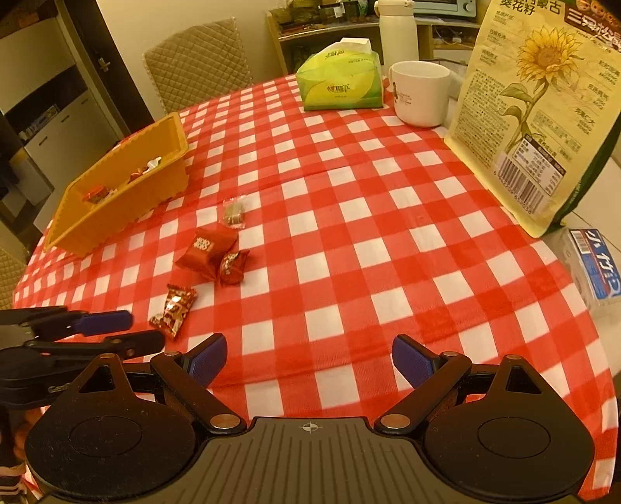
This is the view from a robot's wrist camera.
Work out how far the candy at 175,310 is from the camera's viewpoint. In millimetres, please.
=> approximately 248 mm
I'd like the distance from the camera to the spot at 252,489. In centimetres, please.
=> approximately 3.8 cm
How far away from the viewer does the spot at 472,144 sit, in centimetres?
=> approximately 28.0 cm
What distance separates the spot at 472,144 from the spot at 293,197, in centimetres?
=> approximately 22.2 cm
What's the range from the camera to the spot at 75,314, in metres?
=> approximately 0.174 m
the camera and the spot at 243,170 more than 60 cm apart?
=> no
